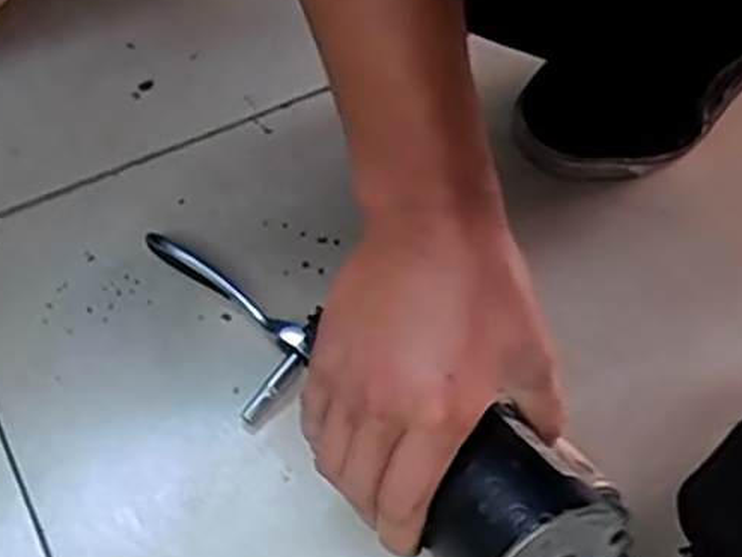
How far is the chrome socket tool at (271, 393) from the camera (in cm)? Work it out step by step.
Edge pixels: (299, 358), (245, 427)
Actual span parallel to the image plane ≈ 5.2 cm
Apparent span = √((299 - 245)² + (427 - 358)²) = 88 px
Focal length ≈ 930 px
Distance from the camera = focal length · actual span / apparent span = 930 · 5.2 / 88 = 55.0 cm
